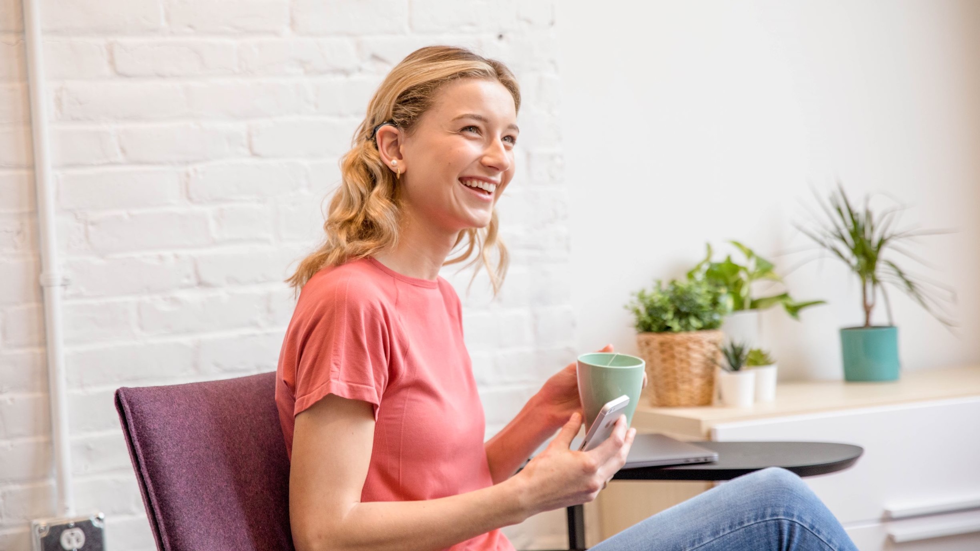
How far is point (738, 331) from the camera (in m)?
1.978
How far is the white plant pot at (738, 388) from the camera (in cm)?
182.6
